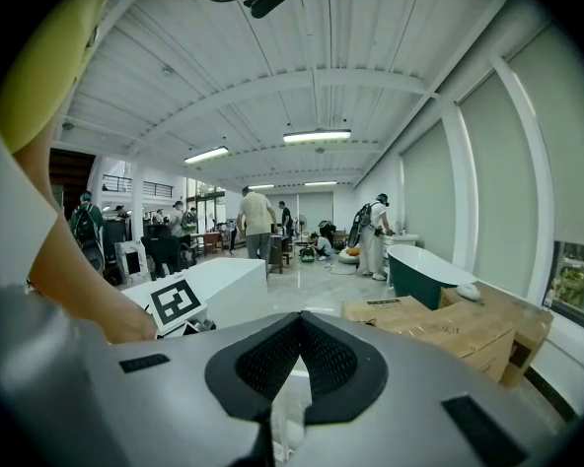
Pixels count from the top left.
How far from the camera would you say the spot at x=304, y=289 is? 215.4 centimeters
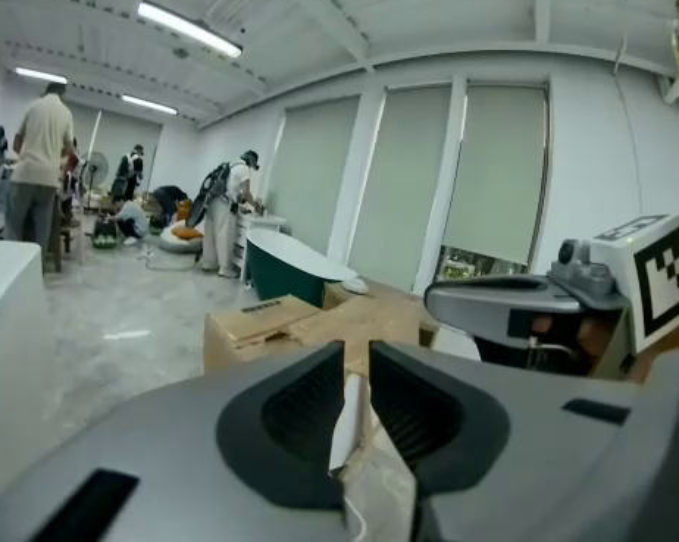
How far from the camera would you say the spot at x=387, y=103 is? 194.6 centimeters
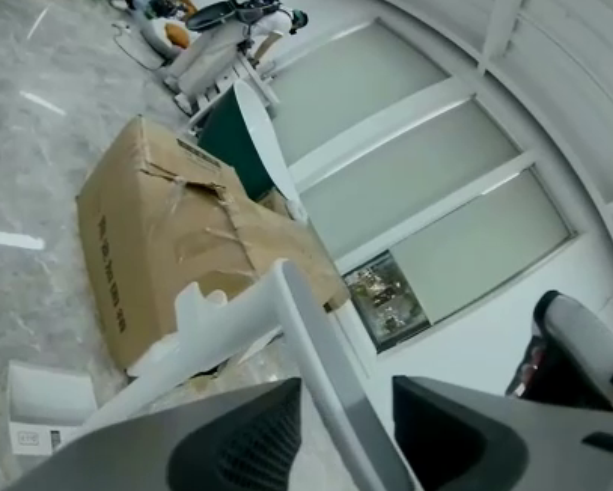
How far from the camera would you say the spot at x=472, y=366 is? 127.7 centimeters
